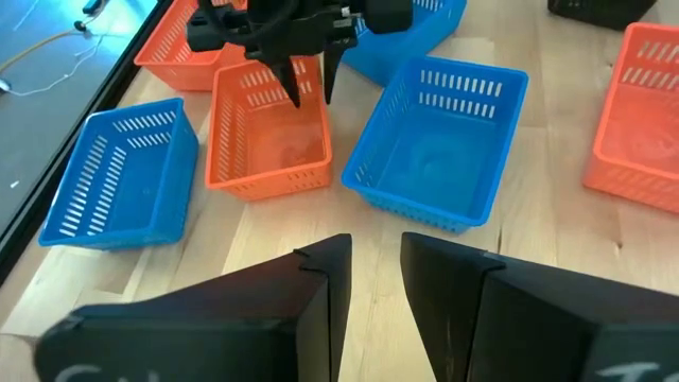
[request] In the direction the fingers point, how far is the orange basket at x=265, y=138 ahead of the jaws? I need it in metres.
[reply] 0.297 metres
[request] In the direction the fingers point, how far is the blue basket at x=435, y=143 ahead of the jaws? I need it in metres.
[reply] 0.253 metres
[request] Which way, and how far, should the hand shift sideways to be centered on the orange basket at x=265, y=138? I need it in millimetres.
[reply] left: 100 millimetres
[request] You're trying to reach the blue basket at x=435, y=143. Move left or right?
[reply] right
